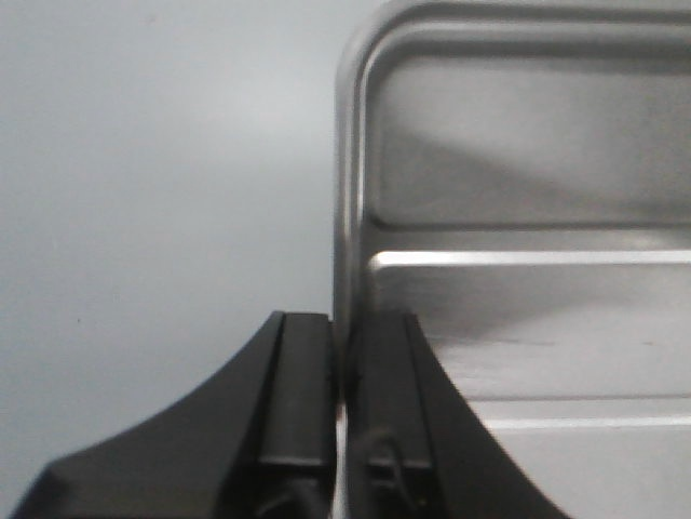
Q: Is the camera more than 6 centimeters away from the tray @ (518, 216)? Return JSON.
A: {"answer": true}
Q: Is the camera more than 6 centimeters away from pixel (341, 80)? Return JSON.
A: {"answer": true}
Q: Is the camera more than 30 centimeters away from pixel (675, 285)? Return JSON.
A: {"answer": false}
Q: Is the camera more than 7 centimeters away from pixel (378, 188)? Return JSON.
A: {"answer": true}
